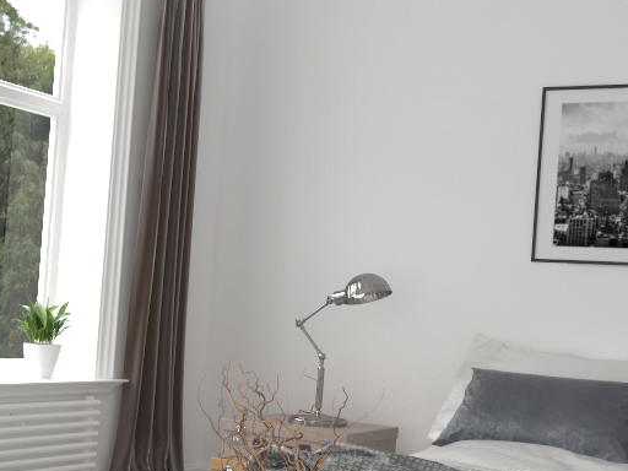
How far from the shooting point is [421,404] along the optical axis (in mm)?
5204

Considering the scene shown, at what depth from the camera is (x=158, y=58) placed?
534cm

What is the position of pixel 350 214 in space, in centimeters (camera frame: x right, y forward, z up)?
(18, 550, 11)

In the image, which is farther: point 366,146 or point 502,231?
point 366,146

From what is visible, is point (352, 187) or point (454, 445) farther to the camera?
point (352, 187)

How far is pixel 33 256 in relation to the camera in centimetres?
526

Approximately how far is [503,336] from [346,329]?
83 cm

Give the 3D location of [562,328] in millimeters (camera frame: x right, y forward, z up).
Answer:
(1131, 4892, -421)

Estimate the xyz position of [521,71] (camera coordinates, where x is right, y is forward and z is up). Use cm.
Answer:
(98, 512, 77)

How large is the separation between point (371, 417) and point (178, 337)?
105 centimetres

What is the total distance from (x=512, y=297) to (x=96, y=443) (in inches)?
79.8

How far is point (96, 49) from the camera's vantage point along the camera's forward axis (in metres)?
5.34

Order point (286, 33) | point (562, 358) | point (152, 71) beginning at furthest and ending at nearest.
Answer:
point (286, 33), point (152, 71), point (562, 358)

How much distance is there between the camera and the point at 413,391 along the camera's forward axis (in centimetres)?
523

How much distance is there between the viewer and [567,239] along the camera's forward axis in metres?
4.92

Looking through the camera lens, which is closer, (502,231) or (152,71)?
(502,231)

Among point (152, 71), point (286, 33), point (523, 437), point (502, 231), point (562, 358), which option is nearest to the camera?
point (523, 437)

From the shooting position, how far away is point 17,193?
5.17 m

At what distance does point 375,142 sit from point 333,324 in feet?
3.08

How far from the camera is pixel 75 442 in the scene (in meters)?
5.01

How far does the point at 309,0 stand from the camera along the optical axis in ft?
18.9

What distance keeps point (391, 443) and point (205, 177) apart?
1.79 metres

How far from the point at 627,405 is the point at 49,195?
9.43 feet
